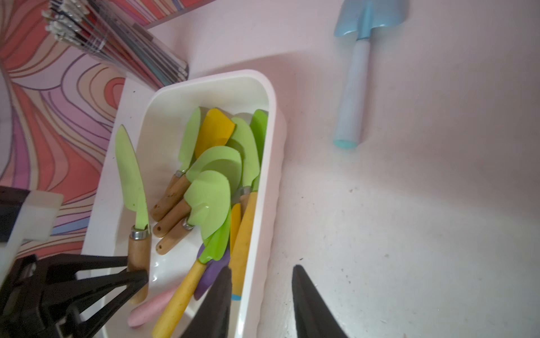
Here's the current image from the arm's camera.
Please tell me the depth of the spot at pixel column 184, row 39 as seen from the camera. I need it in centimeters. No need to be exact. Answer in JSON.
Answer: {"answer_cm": 43}
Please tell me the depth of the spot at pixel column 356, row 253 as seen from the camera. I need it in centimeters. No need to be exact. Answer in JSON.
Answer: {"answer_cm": 19}
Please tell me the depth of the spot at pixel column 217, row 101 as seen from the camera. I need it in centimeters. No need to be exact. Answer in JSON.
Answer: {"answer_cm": 27}
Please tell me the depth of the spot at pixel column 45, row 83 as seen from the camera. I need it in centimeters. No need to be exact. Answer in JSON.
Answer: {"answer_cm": 44}
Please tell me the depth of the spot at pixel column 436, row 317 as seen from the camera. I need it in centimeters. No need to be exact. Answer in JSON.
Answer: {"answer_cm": 16}
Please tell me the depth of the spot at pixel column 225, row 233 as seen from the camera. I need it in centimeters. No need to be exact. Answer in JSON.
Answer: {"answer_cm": 25}
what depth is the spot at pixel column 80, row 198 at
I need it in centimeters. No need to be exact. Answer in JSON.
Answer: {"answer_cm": 51}
